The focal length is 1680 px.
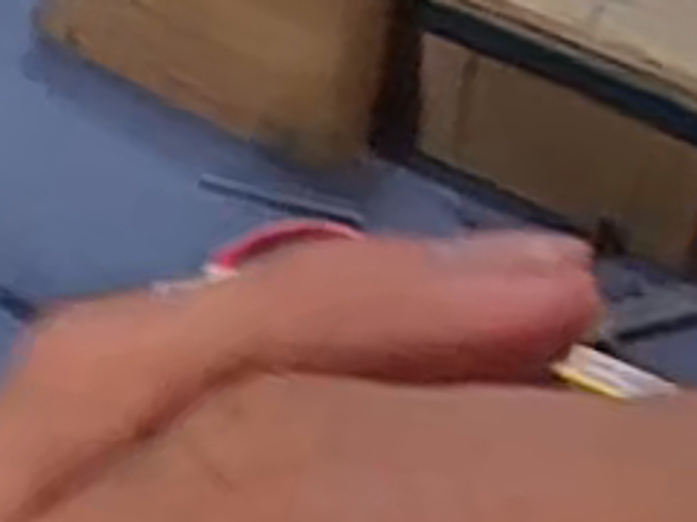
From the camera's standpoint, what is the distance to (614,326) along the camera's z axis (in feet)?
3.135

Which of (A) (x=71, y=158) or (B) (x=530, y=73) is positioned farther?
(A) (x=71, y=158)

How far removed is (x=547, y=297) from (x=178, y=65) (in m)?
0.942

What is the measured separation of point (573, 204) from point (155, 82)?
28.3 cm

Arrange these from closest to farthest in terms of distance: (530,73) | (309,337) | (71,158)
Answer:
(309,337), (530,73), (71,158)

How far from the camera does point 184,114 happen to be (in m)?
1.084

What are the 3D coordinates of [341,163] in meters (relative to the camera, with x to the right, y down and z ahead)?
(-0.005, -0.059, 1.017)

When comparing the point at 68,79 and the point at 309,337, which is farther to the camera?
the point at 68,79

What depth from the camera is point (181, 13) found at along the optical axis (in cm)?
100.8

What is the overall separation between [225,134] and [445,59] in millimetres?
164

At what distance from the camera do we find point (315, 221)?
1030 millimetres

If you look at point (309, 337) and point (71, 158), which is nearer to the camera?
point (309, 337)

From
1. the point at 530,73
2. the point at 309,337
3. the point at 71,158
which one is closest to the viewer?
the point at 309,337

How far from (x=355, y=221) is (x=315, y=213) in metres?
0.030

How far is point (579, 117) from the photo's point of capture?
968 millimetres

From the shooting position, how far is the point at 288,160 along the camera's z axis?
1.027m

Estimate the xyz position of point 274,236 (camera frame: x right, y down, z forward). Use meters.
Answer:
(-0.045, -0.015, 1.008)

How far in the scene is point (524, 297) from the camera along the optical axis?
125mm

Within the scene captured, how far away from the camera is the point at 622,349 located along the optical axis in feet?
3.154

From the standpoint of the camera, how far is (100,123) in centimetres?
107.5

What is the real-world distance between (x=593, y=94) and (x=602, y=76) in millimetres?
13

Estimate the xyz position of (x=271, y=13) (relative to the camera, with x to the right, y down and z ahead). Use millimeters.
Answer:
(-44, -141, 958)

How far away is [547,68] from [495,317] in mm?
842
